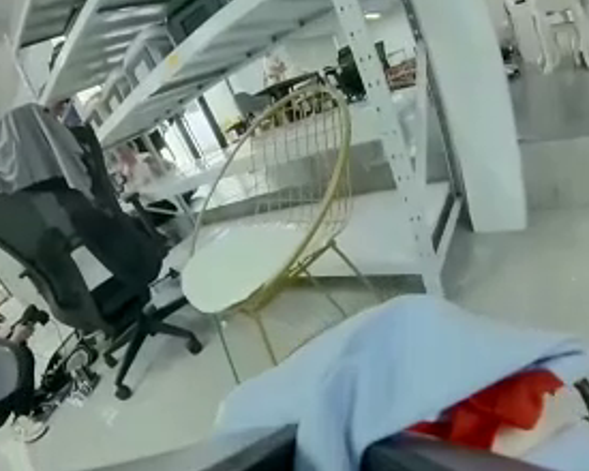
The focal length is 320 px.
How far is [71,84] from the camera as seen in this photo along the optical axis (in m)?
1.639

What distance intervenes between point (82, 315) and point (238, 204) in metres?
1.254

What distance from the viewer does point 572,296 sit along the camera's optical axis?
711 mm

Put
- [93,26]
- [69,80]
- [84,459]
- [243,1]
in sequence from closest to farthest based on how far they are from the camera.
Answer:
[243,1]
[84,459]
[93,26]
[69,80]

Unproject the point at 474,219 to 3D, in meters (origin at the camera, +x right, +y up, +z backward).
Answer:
(0.705, 0.076, -1.159)

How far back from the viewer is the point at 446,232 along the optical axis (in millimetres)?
1070

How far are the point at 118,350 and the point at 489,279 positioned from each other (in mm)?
1804

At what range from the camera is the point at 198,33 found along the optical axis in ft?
2.834

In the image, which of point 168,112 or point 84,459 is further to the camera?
point 168,112

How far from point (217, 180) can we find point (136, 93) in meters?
0.582

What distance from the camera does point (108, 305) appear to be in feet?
3.757

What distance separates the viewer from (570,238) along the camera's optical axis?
0.898 meters

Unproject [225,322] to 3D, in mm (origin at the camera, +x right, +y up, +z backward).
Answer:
(-314, -386, -1418)

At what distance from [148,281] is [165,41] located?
0.953 meters

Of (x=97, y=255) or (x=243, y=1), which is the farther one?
(x=97, y=255)

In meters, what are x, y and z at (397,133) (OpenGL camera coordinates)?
(0.239, 0.246, -0.733)

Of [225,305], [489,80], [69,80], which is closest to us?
[225,305]

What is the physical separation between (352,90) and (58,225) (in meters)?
6.185

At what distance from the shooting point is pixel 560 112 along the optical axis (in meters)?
1.223

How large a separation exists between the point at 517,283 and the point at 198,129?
6496 millimetres

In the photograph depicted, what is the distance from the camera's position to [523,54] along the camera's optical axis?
3206 millimetres

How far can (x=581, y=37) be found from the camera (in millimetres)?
1934

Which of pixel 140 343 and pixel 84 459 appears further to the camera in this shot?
pixel 140 343
